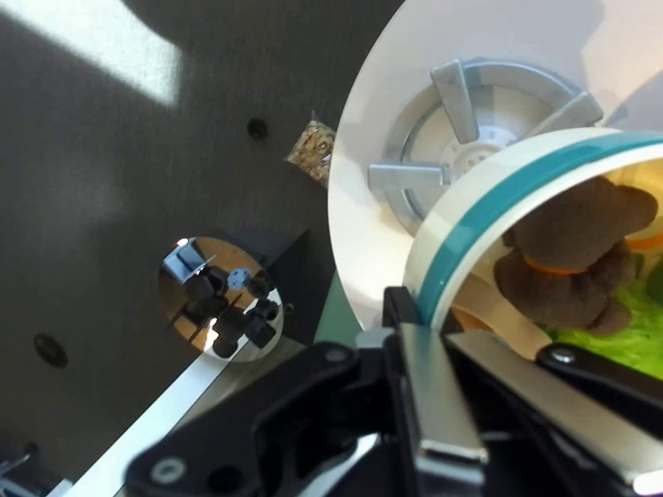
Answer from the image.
> Estimate the real-world distance between pixel (380,196) and pixel (122,278). Report lengths in centimetres.
212cm
> Estimate the real-world distance between pixel (25,159) and pixel (219,84). Report lengths in centimetres.
105cm
> Estimate the real-world distance between pixel (50,391) and pixel (530,95). Report lengths in centimetres.
319cm
> Which is farther from the spot the photo was taken from, pixel (219,84) or pixel (530,95)?
Pixel (219,84)
